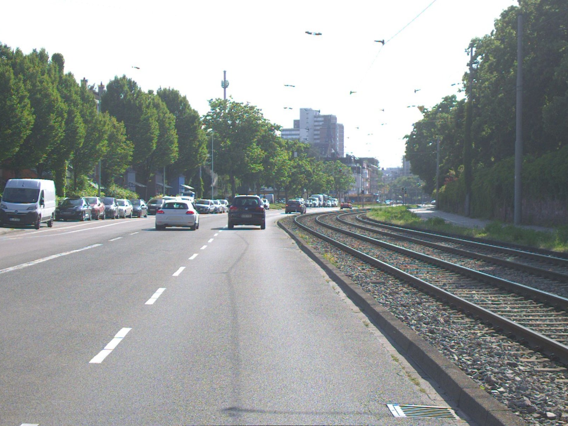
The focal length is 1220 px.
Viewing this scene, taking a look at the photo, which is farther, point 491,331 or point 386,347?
point 491,331

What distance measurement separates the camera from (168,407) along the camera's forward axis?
29.1 ft

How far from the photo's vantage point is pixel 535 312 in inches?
687

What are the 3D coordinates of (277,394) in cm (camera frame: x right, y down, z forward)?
(-5, 140, 946)

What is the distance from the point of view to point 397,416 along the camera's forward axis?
8691mm

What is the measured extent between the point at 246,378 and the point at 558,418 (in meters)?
2.93

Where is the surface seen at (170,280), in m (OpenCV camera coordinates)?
(-1.99, 1.19, 21.35)

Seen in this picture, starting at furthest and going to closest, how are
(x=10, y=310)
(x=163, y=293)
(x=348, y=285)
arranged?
(x=348, y=285) > (x=163, y=293) > (x=10, y=310)

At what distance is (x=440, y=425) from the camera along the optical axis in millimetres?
8340

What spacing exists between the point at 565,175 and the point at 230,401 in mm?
44223

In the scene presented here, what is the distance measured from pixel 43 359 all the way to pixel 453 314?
700cm

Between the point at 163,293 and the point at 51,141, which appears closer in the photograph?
the point at 163,293

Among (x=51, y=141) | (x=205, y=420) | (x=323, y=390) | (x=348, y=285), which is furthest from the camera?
(x=51, y=141)

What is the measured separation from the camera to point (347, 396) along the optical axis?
30.9ft

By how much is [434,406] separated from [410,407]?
19 centimetres

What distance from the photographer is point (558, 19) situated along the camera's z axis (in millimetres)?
63781

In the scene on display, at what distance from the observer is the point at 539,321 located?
16.1 metres

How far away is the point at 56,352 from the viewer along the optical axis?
1174 cm

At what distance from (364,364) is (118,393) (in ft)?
9.27

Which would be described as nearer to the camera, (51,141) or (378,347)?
(378,347)

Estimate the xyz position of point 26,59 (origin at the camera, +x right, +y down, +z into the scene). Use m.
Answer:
(-16.82, -9.99, 79.40)

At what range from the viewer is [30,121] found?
231 ft

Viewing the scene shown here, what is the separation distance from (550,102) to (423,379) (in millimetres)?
54755
